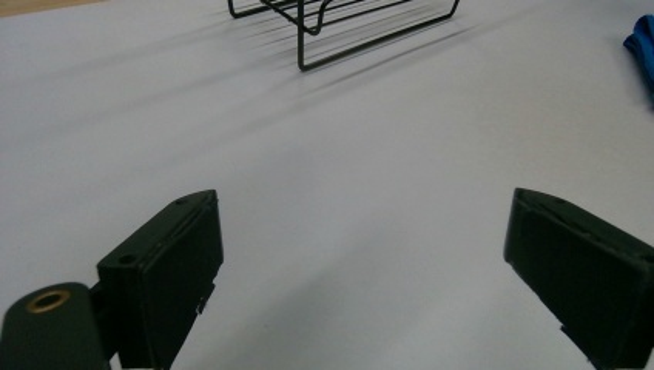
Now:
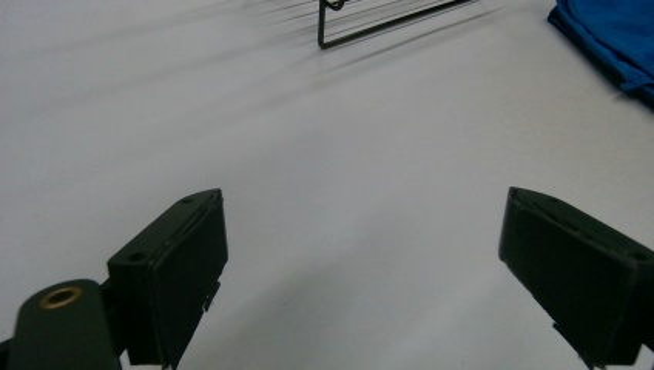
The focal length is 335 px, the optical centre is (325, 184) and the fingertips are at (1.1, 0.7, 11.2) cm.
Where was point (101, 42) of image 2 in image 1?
[86, 70]
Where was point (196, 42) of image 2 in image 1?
[180, 68]
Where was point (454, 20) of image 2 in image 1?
[430, 39]
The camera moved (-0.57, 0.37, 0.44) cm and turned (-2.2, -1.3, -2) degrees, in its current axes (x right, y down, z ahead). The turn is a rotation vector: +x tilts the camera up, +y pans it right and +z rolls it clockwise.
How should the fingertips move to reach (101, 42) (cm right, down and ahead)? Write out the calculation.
Same point in image 1: (86, 70)
Lens distortion: small
Corrected for the turn = (86, 70) rotated by (2.2, 1.3, 2) degrees = (98, 49)
Shift in y = 49 - 42 = 7 px, too small to triangulate
Depth ~ 23.1 cm
Right of the camera ~ -15.7 cm
Down from the camera ~ -9.9 cm
From the fingertips = (right, down, depth) - fingertips = (-15.7, -9.9, 23.1) - (1.1, 0.7, 11.2) = (-16.8, -10.6, 11.9) cm
Is that point where the fingertips would close? no
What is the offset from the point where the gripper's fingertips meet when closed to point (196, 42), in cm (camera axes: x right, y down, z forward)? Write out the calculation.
Same point in image 1: (180, 68)
Lens distortion: small
Corrected for the turn = (180, 68) rotated by (2.2, 1.3, 2) degrees = (191, 50)
Shift in y = 50 - 42 = 8 px, too small to triangulate
Depth ~ 24.1 cm
Right of the camera = (x - centre x) * depth / focal length = (196 - 325) * 24.1 / 335 = -9.3 cm
Down from the camera = (y - centre y) * depth / focal length = (42 - 184) * 24.1 / 335 = -10.2 cm
From the fingertips = (right, down, depth) - fingertips = (-9.3, -10.2, 24.1) - (1.1, 0.7, 11.2) = (-10.4, -10.9, 12.9) cm
Is that point where the fingertips would close? no
